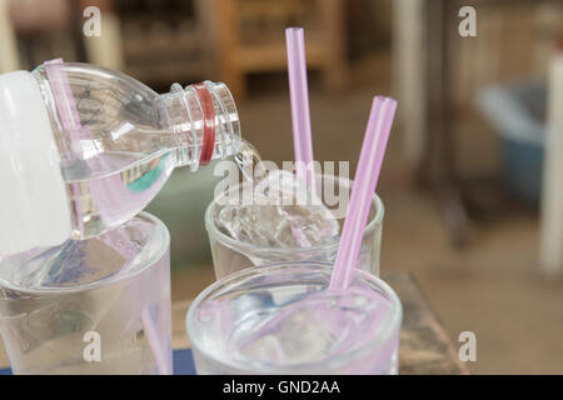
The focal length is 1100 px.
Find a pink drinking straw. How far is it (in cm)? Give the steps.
Pixel: (362, 189)
Endpoints: (339, 289), (387, 99)
Apparent size = sqrt((387 - 339)^2 + (289 - 99)^2) = 196 px
Actual size: about 6.7 cm
Depth = focal length * actual size / apparent size = 1100 * 6.7 / 196 = 37.6 cm
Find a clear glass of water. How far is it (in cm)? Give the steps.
Pixel: (294, 324)
Endpoints: (187, 321), (399, 324)
Apparent size = sqrt((399 - 187)^2 + (324 - 321)^2) = 212 px
Actual size: about 7.3 cm
Depth = focal length * actual size / apparent size = 1100 * 7.3 / 212 = 37.9 cm
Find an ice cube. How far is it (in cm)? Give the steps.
Pixel: (280, 215)
Endpoints: (219, 213), (337, 220)
Apparent size = sqrt((337 - 219)^2 + (220 - 213)^2) = 118 px
Actual size: about 4.9 cm
Depth = focal length * actual size / apparent size = 1100 * 4.9 / 118 = 45.7 cm
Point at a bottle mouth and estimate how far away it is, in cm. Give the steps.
Pixel: (209, 121)
Endpoints: (202, 83), (217, 156)
Apparent size = sqrt((217 - 202)^2 + (156 - 83)^2) = 75 px
Actual size: about 2.9 cm
Depth = focal length * actual size / apparent size = 1100 * 2.9 / 75 = 42.5 cm
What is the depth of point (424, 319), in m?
0.521
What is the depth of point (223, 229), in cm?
43.8
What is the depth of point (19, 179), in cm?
37.7
